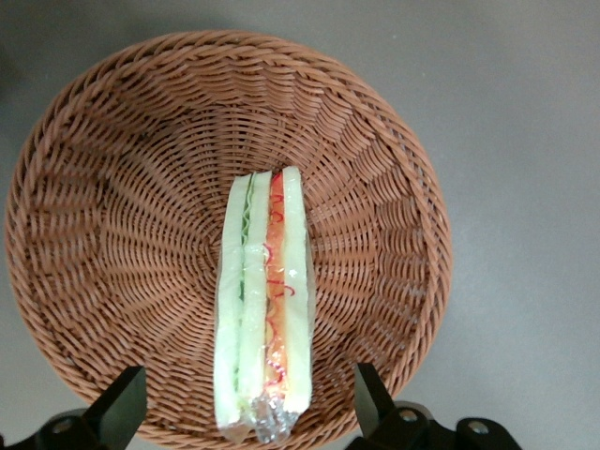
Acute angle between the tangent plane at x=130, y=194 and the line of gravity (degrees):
87
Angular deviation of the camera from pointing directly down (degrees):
12
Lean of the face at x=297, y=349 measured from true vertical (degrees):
42
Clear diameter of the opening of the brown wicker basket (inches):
10.5
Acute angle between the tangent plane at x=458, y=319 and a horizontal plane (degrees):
0
